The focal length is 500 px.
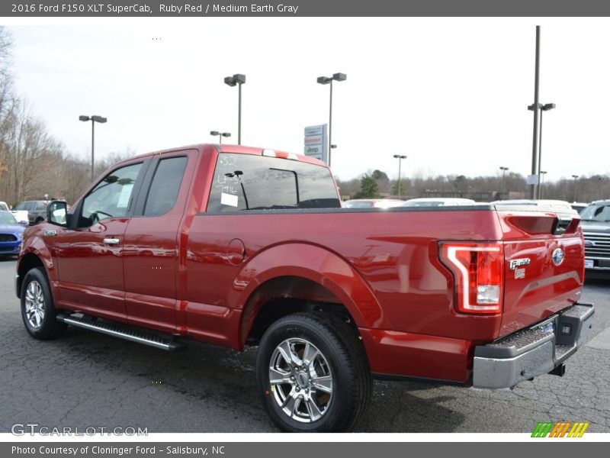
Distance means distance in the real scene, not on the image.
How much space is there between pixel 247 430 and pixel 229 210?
1.72 metres

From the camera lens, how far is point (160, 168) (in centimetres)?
458

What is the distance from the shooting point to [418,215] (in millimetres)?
2814

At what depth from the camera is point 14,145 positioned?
55.7 metres

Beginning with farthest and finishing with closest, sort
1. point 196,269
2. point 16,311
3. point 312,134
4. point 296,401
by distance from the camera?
point 312,134 → point 16,311 → point 196,269 → point 296,401

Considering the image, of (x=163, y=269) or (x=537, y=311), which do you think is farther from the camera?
(x=163, y=269)

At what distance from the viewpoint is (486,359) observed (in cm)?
263

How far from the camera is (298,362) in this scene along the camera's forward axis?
3.30 meters

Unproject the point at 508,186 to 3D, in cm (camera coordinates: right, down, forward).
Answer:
(3124, -651, 7750)

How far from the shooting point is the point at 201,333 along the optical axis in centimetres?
395

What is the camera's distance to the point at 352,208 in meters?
3.16

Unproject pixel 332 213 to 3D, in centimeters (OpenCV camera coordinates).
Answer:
(17, -10, 317)

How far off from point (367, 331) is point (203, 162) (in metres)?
2.06

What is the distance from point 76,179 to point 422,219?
75.3 metres

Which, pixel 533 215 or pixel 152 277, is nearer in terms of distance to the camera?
pixel 533 215

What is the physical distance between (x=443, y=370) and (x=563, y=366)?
4.29 ft

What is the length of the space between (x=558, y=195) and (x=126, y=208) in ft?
225

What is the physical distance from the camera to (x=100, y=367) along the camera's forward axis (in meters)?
4.78

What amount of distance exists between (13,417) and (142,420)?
96cm

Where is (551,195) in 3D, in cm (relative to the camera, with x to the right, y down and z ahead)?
(3153, -424, 6444)

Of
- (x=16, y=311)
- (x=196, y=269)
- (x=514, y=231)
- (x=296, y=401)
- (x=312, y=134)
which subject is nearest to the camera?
(x=514, y=231)

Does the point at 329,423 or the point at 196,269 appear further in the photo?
the point at 196,269

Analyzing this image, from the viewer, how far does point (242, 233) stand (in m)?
3.63
